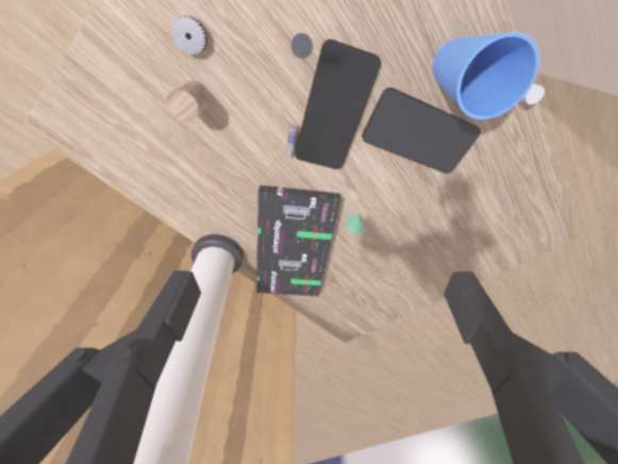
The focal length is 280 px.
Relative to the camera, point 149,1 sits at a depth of 0.296 m.
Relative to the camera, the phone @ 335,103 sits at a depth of 0.356 m.
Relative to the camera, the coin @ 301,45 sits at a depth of 0.321 m.
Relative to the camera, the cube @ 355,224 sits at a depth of 0.460 m.
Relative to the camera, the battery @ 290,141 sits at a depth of 0.383 m.
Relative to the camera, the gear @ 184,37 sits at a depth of 0.305 m.
